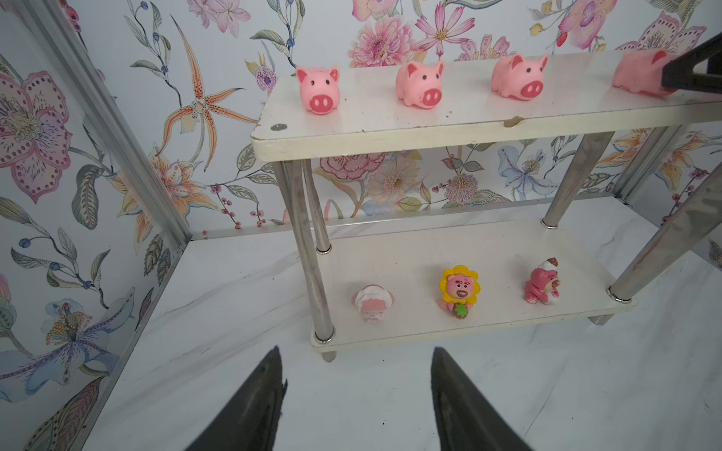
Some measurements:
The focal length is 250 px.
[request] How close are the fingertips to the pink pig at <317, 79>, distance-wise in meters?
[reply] About 0.178 metres from the pink pig at <317, 79>.
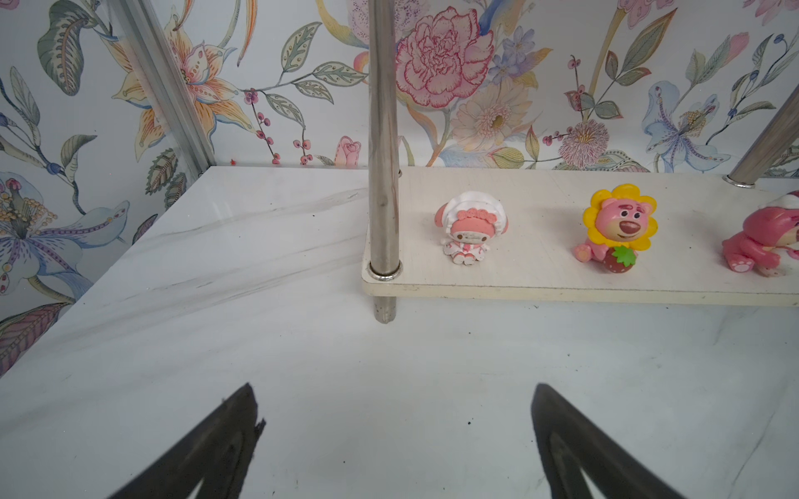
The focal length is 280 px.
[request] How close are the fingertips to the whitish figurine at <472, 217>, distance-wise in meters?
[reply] About 0.154 metres from the whitish figurine at <472, 217>.
